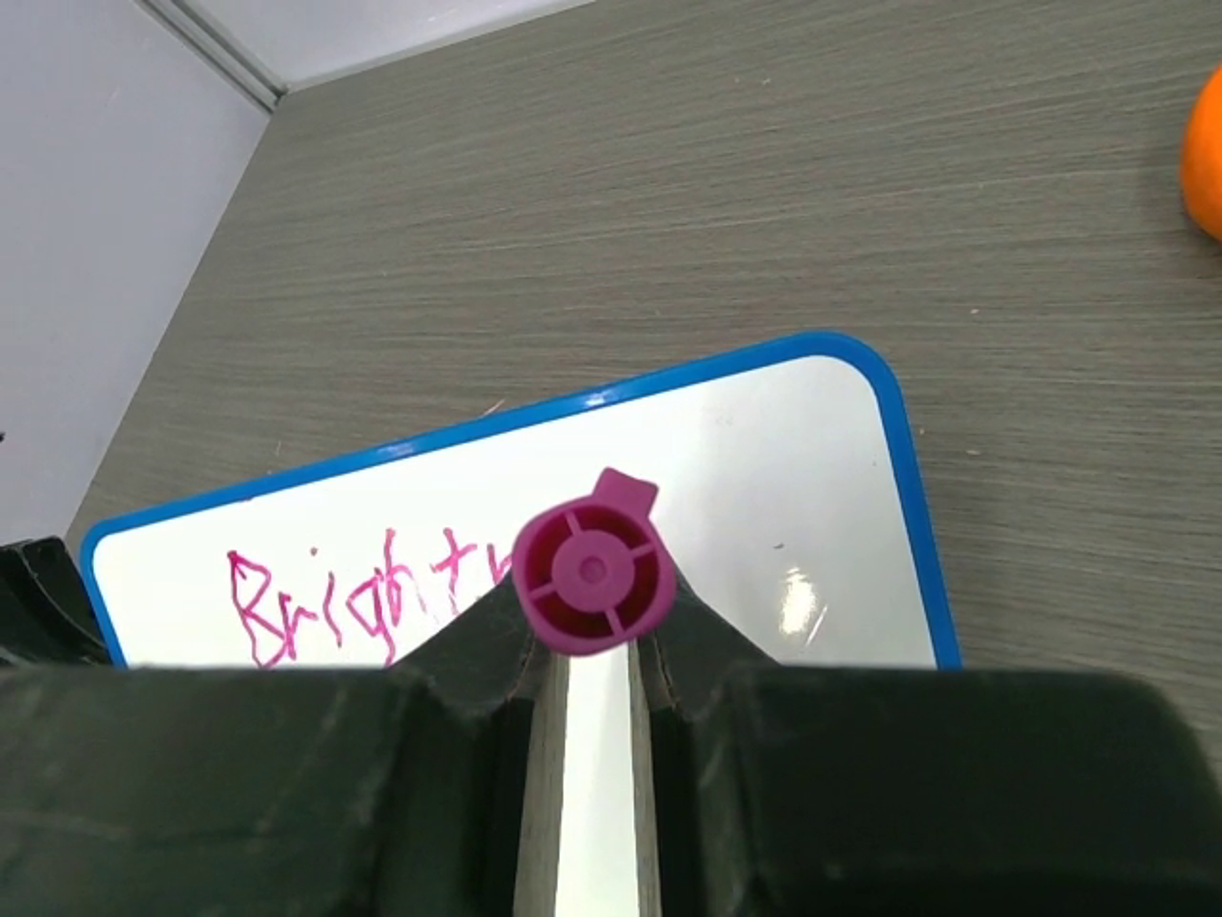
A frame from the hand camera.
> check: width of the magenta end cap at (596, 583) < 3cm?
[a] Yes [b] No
[a] Yes
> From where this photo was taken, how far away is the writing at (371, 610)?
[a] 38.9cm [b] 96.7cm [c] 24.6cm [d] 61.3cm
[c] 24.6cm
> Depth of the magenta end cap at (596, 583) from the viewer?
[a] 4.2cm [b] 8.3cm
[b] 8.3cm
